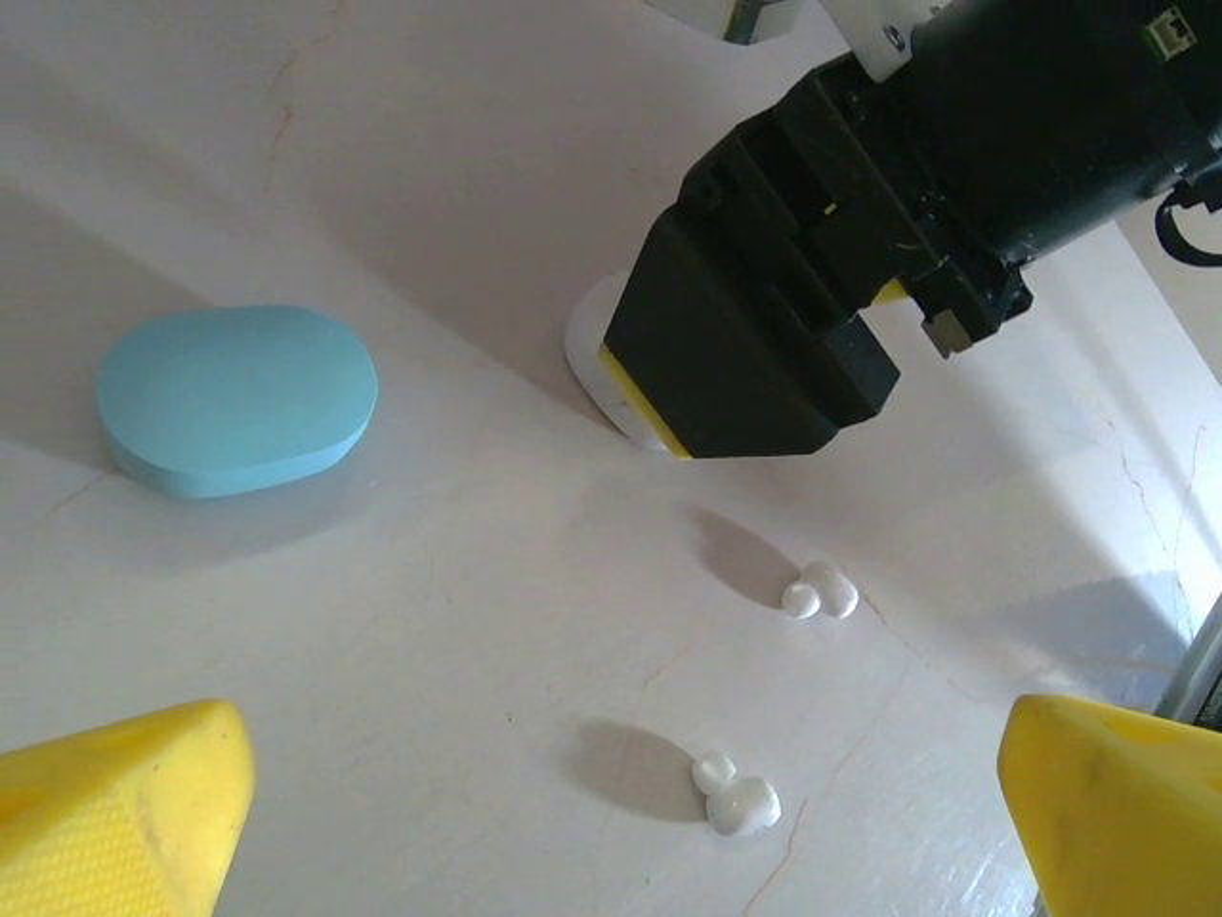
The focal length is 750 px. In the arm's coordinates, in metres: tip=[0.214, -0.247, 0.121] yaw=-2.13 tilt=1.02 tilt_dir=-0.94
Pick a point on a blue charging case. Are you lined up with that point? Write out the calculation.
Blue charging case: at (222, 402)
Where the gripper would land, going straight down: (395, 782)
Gap right in the picture ≈ -0.054 m
Gap up in the picture ≈ 0.075 m
Picture right, in the arm's axes = (cos(yaw), sin(yaw)) = (cos(-2.13), sin(-2.13)) = (-0.531, -0.848)
Picture up, in the arm's axes = (-sin(yaw), cos(yaw)) = (0.848, -0.531)
Move = gap right × picture right + gap up × picture up = -0.054 × (-0.531, -0.848) + 0.075 × (0.848, -0.531) = (0.092, 0.006) m
Target = tip + move = (0.214, -0.247) + (0.092, 0.006) = (0.306, -0.241) m
Length of the move = √(0.092² + 0.006²) = 0.092 m
Lined up (within 0.02 m)? 0.092 ≥ 0.02, so no
